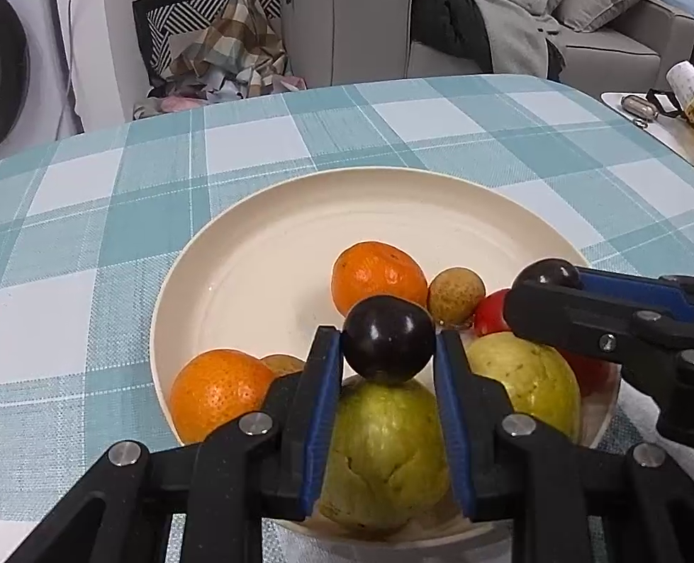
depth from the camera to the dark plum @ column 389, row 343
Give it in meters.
0.124 meters from the camera.

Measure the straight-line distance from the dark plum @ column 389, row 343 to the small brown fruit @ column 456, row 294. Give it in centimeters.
I get 10.3 centimeters.

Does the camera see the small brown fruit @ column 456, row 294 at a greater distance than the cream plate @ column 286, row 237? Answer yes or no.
No.

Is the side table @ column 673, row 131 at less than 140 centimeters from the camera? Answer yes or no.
Yes.

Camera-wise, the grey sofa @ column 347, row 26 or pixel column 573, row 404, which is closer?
That's pixel column 573, row 404.

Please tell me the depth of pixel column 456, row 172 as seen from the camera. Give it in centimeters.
35.3 centimeters.

